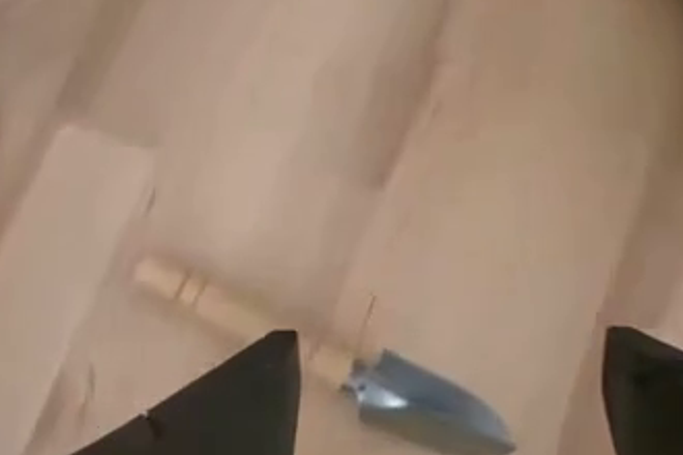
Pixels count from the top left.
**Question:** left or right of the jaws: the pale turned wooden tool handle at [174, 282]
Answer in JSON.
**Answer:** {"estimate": "left"}

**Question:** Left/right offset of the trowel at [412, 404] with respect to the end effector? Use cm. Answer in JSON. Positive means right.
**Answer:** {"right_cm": -0.2}

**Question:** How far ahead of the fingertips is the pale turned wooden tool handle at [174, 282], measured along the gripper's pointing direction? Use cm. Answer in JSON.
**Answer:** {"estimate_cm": 15.0}

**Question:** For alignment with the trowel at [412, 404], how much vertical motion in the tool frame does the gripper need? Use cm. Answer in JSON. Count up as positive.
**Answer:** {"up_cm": -10.6}

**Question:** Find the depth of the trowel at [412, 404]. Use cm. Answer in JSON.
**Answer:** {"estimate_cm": 28.0}

